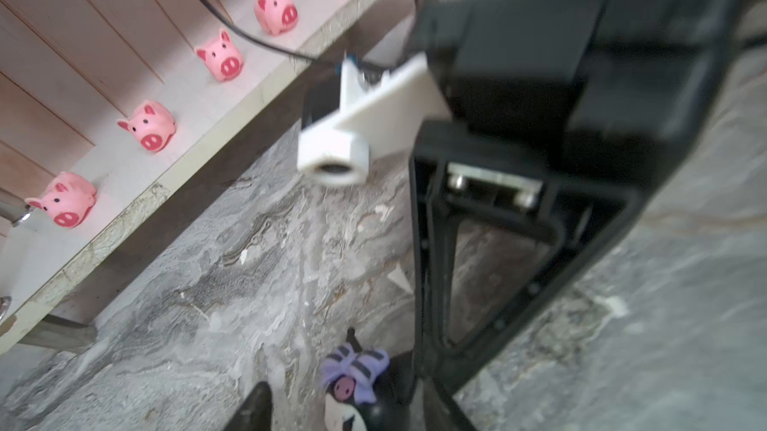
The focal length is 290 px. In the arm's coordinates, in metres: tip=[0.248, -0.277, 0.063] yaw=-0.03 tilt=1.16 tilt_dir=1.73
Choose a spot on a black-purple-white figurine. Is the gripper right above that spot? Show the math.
Black-purple-white figurine: pixel (368, 382)
Spot straight below the gripper: (362, 398)
Gap right in the picture ≈ 0.003 m
Gap up in the picture ≈ 0.004 m
Picture right, in the arm's axes = (cos(yaw), sin(yaw)) = (cos(-0.03), sin(-0.03)) = (1.000, -0.030)
Picture up, in the arm's axes = (-sin(yaw), cos(yaw)) = (0.030, 1.000)
Move = gap right · picture right + gap up · picture up = 0.003 · (1.000, -0.030) + 0.004 · (0.030, 1.000) = (0.003, 0.004) m
New position = tip + move = (0.248, -0.277) + (0.003, 0.004) = (0.251, -0.273) m
Length of the move = √(0.003² + 0.004²) = 0.005 m
Lined up (within 0.02 m)? 0.005 < 0.02, so yes
